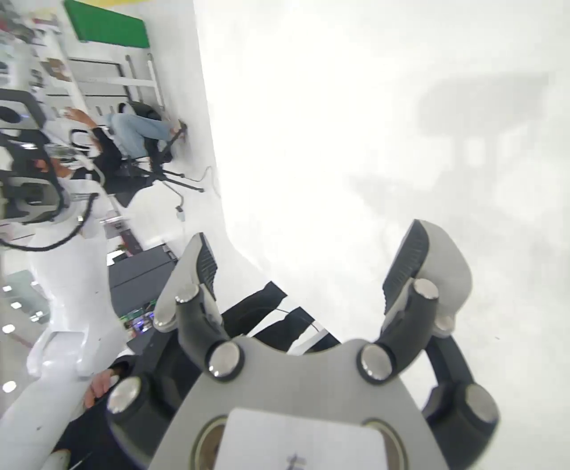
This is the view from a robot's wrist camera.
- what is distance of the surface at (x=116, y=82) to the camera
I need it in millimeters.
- 1858 millimeters.
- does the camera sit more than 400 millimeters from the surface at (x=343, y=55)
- Nope.
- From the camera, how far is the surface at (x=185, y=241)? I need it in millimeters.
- 3691 millimeters.
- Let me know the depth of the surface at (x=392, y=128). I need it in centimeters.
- 19.7 centimeters.
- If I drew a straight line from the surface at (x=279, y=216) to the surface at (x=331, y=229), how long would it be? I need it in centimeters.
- 11.6 centimeters.
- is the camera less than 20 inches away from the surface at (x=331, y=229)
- Yep.
